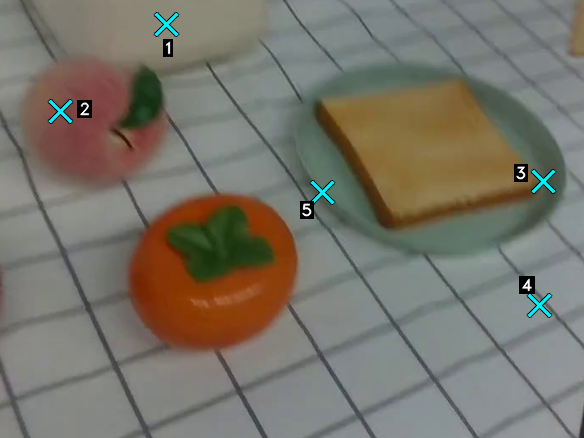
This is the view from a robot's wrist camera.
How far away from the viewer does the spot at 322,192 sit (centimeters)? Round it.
47 centimeters
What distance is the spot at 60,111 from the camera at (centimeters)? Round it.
41 centimeters
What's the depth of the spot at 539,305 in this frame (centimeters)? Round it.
46 centimeters
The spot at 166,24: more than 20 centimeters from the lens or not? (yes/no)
Yes
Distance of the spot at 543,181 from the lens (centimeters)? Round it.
52 centimeters
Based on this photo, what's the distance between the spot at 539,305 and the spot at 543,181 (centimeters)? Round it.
10 centimeters
